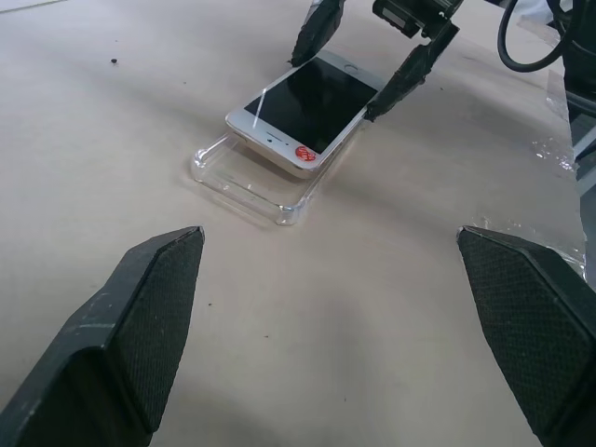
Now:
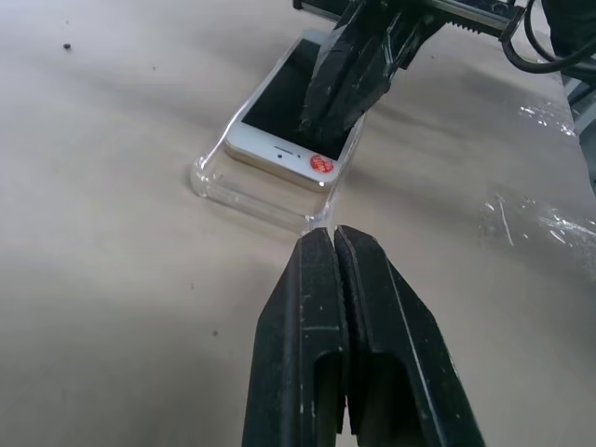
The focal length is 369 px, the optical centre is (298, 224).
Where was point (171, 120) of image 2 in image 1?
[184, 121]
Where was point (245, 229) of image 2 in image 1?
[228, 212]
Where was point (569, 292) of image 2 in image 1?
hidden
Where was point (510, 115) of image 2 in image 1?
[508, 146]
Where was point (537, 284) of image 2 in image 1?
hidden
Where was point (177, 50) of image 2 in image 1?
[202, 67]
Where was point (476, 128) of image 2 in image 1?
[469, 153]
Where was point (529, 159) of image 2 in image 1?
[518, 186]
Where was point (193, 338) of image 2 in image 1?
hidden
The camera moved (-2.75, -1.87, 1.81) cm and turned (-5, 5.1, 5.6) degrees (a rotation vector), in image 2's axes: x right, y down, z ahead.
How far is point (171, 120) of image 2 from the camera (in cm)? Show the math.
Match in image 1: (184, 121)
Lens distortion: small
Without the rotation = (184, 121) rotated by (5, -5.1, -5.6) degrees = (131, 95)
Shift in x = 131 - 171 = -40 px
Pixels from centre = 131 - 298 = -167 px
Depth = (focal length * move right - pixels from centre * move ahead) / shift = (369 * (-2.75) - (-167) * 1.81) / (-40) = (-1014.75 - (-302.27)) / (-40) = -712.48 / (-40) = 17.8 cm
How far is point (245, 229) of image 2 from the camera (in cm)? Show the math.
Match in image 1: (228, 212)
Lens distortion: small
Without the rotation = (228, 212) rotated by (5, -5.1, -5.6) degrees = (190, 188)
Shift in x = 190 - 245 = -55 px
Pixels from centre = 190 - 298 = -108 px
Depth = (focal length * move right - pixels from centre * move ahead) / shift = (369 * (-2.75) - (-108) * 1.81) / (-55) = (-1014.75 - (-195.48)) / (-55) = -819.27 / (-55) = 14.9 cm
